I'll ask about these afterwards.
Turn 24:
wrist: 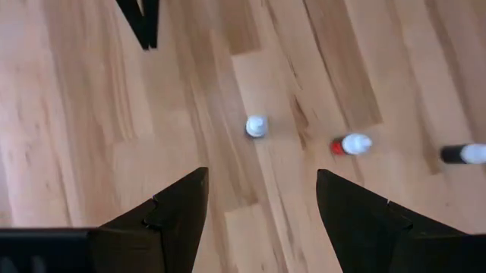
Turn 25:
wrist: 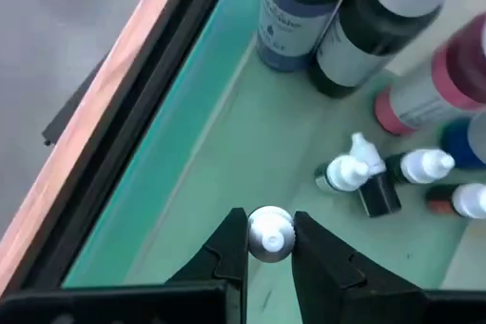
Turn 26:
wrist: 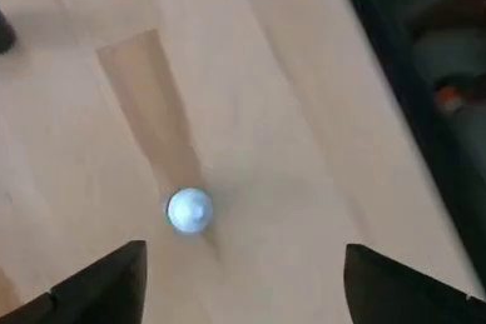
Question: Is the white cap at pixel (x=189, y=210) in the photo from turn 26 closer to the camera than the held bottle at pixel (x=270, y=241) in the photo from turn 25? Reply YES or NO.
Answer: NO

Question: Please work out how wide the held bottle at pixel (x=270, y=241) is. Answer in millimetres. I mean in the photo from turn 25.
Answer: 13 mm

